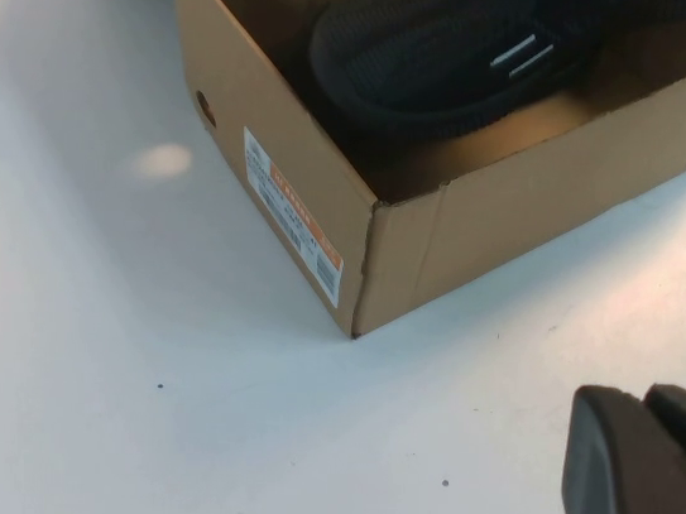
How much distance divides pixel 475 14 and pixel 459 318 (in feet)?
0.563

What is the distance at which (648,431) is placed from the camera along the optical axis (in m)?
0.094

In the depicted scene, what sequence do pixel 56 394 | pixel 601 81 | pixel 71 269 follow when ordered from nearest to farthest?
pixel 56 394 → pixel 71 269 → pixel 601 81

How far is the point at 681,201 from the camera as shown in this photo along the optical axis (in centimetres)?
52.5

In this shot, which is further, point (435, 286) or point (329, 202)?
point (435, 286)

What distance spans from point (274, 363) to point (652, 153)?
257 millimetres

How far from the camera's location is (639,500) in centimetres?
7.8

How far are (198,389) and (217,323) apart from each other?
42 millimetres

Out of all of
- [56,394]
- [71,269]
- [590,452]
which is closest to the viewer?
[590,452]

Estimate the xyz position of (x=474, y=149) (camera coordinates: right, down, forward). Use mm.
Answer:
(90, -74, 530)

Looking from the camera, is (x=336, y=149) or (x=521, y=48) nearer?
(x=336, y=149)

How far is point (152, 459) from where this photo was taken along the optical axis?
1.292 feet

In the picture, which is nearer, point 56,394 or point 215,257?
point 56,394

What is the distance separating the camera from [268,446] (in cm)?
40.2

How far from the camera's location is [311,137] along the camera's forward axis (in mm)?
365

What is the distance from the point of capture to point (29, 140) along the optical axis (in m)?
0.509

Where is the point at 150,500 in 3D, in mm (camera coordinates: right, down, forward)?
(-96, 122, 382)

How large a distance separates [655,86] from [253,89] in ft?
1.071

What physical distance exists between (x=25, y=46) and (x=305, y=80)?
0.231m

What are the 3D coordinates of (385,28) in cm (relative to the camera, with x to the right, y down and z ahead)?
(2.3, -12.4, 42.3)

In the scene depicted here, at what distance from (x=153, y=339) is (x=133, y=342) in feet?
0.036

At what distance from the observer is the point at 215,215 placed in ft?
1.597

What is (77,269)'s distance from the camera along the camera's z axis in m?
0.456
